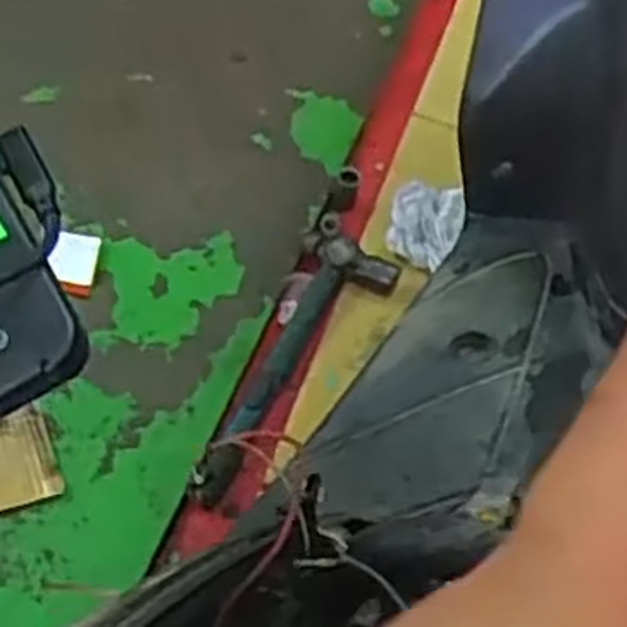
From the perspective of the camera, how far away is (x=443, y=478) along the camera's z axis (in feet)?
2.295

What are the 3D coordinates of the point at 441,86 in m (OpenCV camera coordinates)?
(0.130, -0.229, 1.203)

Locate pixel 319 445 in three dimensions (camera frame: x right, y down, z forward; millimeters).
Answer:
(4, 85, 718)

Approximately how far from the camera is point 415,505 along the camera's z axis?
2.223ft

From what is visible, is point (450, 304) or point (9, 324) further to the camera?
point (450, 304)

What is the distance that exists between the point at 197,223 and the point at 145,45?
1.038 feet

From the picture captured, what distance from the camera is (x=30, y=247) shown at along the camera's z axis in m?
0.342

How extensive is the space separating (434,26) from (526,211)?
57.1cm

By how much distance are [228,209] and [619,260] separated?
0.677 m

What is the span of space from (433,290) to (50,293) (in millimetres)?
521

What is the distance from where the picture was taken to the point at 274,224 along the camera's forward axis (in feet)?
4.486

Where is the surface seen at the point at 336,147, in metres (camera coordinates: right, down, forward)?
(0.026, -0.198, 1.399)

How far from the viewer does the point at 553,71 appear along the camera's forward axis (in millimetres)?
753

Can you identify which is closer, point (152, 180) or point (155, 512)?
point (155, 512)

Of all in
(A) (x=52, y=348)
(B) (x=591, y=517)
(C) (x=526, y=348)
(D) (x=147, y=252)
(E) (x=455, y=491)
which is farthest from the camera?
(D) (x=147, y=252)

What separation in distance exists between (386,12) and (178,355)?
0.574m

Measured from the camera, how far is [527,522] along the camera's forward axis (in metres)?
0.294

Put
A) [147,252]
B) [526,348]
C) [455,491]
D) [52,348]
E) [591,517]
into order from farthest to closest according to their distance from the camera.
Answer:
[147,252] → [526,348] → [455,491] → [52,348] → [591,517]

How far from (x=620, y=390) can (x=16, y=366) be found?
17.2 cm

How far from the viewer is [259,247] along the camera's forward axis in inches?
53.50

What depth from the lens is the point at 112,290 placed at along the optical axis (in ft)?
4.033

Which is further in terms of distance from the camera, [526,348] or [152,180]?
[152,180]

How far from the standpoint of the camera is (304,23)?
1568mm
